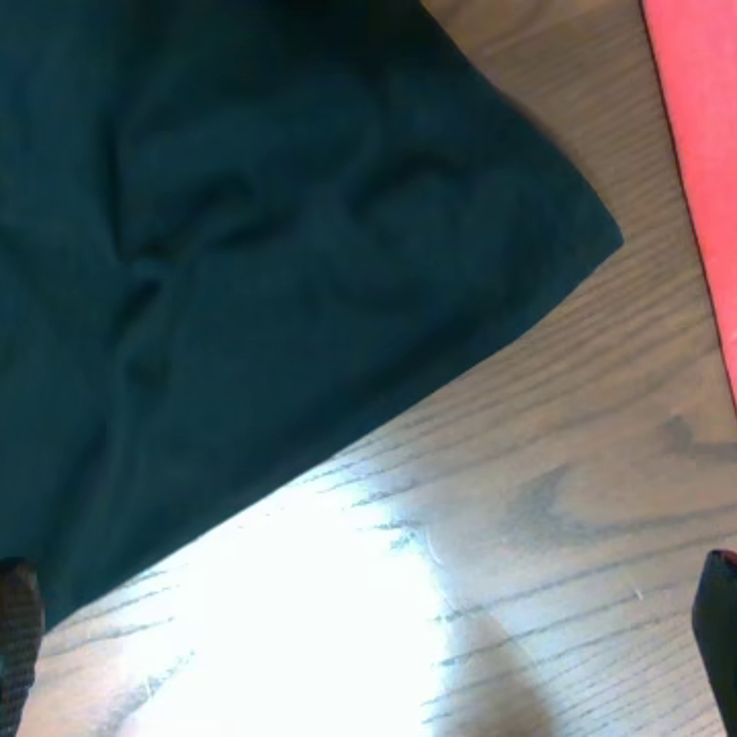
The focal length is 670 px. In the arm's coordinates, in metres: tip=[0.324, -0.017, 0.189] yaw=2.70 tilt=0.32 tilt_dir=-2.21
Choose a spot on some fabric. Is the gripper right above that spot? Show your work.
Fabric: pixel (129, 234)
Spot straight below the gripper: (334, 392)
Error right in the image ≈ -0.086 m
Error up in the image ≈ 0.067 m
Image right, in the arm's axes = (cos(yaw), sin(yaw)) = (cos(2.70), sin(2.70)) = (-0.904, 0.427)
Image up, in the arm's axes = (-sin(yaw), cos(yaw)) = (-0.427, -0.904)
Move = error right × image right + error up × image up = -0.086 × (-0.904, 0.427) + 0.067 × (-0.427, -0.904) = (0.049, -0.097) m
Goal = tip + move = (0.324, -0.017) + (0.049, -0.097) = (0.373, -0.114) m
Length of the move = √(0.049² + (-0.097)²) = 0.109 m
Lined up (within 0.02 m)? 0.109 ≥ 0.02, so no
